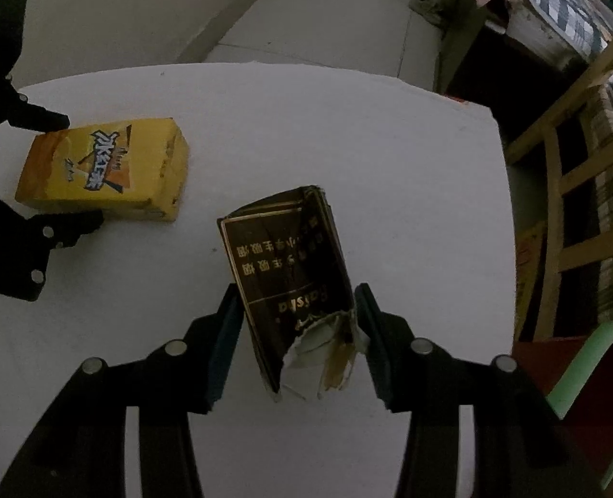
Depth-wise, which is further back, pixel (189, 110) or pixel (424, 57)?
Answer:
pixel (424, 57)
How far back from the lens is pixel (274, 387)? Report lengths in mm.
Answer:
105
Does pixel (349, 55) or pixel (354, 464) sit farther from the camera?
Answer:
pixel (349, 55)
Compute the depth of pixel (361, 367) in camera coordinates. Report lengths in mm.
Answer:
157
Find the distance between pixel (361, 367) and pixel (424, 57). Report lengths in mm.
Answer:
1001
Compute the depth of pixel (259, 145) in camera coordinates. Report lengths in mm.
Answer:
183
